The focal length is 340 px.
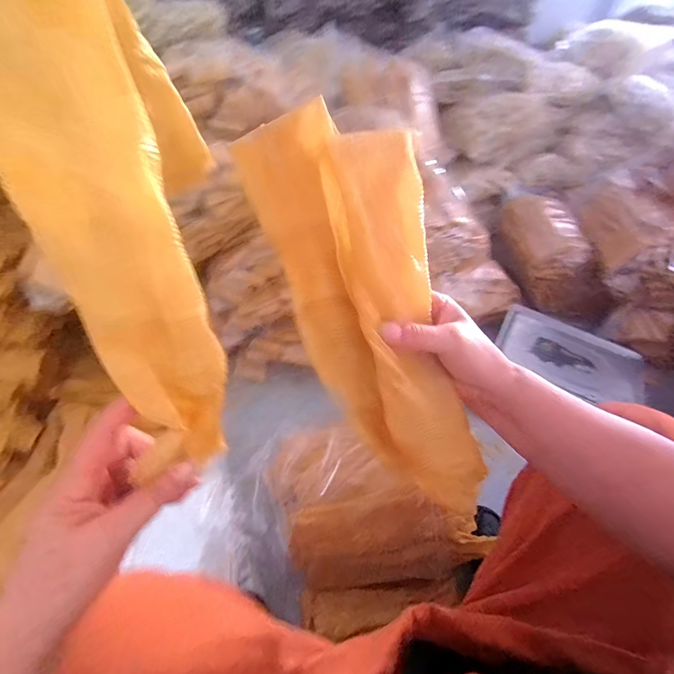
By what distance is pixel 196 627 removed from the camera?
0.937 ft

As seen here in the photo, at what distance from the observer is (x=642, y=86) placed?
3.630 feet

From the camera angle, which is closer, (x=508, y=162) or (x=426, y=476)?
(x=426, y=476)

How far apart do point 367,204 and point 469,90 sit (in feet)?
4.646

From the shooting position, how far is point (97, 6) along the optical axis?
155 millimetres

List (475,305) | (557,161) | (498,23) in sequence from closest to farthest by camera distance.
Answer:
(475,305) < (557,161) < (498,23)

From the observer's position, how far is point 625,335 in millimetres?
1049

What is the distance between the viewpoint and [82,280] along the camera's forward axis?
18.0 centimetres

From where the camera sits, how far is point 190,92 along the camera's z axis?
2.499ft

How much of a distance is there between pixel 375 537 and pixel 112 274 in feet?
2.014

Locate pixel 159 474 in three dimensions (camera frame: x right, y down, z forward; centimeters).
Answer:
(-11.8, 9.2, 22.9)

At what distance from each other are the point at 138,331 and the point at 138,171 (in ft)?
0.283

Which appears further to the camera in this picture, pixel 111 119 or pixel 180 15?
pixel 180 15

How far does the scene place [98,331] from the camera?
19.0 centimetres

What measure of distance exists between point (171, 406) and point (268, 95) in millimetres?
856

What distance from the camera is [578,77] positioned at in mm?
1312

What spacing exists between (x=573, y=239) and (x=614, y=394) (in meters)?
0.452

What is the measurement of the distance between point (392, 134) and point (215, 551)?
0.667m

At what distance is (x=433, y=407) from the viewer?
29.1cm

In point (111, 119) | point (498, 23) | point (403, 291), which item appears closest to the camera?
point (111, 119)

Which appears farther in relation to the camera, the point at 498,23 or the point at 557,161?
the point at 498,23

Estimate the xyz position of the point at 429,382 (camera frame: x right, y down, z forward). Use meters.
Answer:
(0.079, 0.039, 0.292)

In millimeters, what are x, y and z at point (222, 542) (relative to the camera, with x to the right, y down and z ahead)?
(-201, 361, 604)
